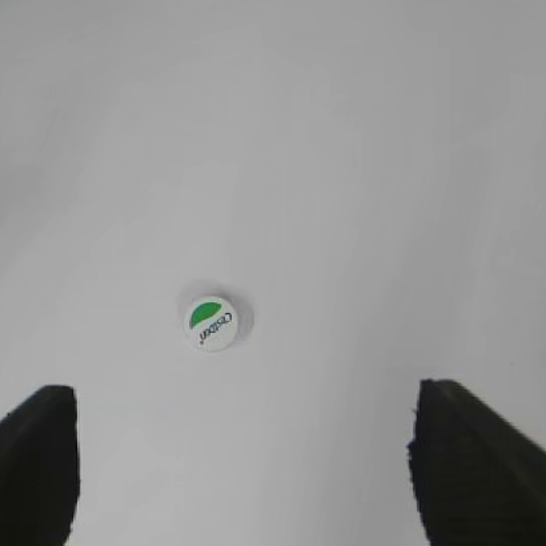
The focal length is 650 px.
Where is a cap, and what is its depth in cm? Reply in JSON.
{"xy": [212, 321], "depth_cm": 34.9}
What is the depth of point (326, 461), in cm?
35.7
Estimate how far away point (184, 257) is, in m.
0.365
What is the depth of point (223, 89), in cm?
37.6
